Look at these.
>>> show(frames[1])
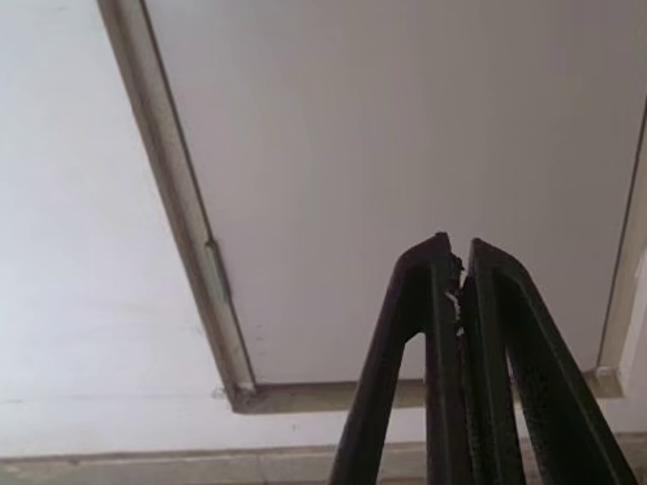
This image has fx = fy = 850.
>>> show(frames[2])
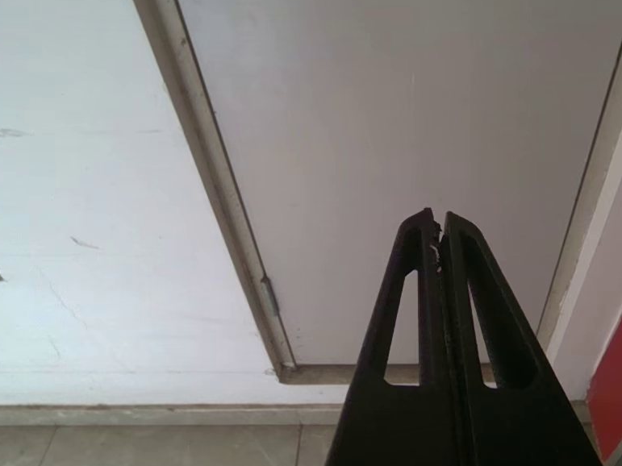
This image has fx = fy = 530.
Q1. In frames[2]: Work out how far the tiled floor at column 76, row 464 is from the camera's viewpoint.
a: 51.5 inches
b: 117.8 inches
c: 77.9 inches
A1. a: 51.5 inches

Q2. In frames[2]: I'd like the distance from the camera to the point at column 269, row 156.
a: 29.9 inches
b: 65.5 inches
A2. a: 29.9 inches

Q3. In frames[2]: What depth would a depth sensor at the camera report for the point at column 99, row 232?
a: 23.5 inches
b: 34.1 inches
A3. b: 34.1 inches

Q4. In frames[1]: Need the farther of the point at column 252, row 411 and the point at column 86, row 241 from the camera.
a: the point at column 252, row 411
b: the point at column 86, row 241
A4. a: the point at column 252, row 411

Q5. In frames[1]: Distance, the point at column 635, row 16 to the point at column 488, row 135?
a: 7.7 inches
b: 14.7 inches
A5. a: 7.7 inches

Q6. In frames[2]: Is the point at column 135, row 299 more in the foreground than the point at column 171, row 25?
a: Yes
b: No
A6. b: No

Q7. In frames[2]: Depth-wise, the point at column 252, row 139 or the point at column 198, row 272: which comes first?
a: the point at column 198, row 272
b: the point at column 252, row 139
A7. b: the point at column 252, row 139

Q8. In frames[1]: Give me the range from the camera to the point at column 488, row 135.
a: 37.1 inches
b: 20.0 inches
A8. a: 37.1 inches

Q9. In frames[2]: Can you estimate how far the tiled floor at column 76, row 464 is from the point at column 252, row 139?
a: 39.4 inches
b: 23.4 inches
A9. a: 39.4 inches

